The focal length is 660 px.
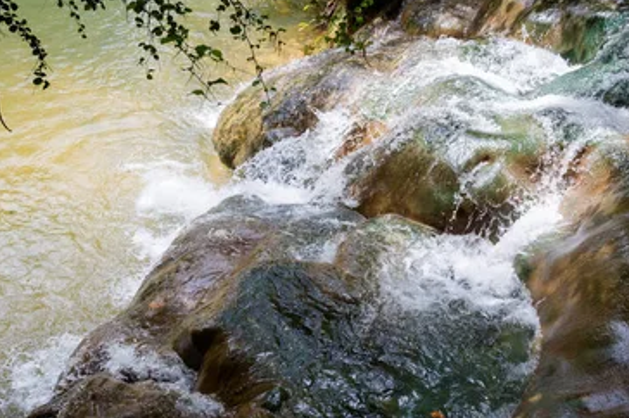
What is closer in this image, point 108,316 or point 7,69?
point 108,316

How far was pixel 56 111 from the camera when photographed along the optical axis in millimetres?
11576

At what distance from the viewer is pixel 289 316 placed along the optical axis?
5.10 meters

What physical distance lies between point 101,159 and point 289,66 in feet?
11.4

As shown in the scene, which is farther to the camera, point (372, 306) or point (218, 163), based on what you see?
point (218, 163)

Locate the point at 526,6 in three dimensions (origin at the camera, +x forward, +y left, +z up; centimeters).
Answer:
(999, -318, 304)

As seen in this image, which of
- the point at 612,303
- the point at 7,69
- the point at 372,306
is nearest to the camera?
the point at 612,303

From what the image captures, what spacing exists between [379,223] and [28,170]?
6.00 meters

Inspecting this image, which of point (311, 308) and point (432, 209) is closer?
point (311, 308)

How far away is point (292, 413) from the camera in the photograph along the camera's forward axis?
4225mm

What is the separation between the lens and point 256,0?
16.2 meters

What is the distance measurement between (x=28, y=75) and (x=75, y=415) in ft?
31.8

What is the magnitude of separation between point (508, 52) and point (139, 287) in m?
5.99

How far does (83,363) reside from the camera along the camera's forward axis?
5.61 metres

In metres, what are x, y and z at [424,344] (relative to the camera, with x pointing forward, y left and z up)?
(5.05, -0.85, -1.05)

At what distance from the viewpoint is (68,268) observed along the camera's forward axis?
7983mm

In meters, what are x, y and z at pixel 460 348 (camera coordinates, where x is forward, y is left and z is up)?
(5.02, -1.13, -1.07)

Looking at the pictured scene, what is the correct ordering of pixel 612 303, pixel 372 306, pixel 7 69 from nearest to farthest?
pixel 612 303, pixel 372 306, pixel 7 69

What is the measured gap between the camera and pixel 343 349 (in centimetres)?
489

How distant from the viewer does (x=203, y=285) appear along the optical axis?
6.26 m

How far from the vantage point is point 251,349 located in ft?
15.9

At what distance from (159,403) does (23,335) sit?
3173mm

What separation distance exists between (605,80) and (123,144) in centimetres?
708
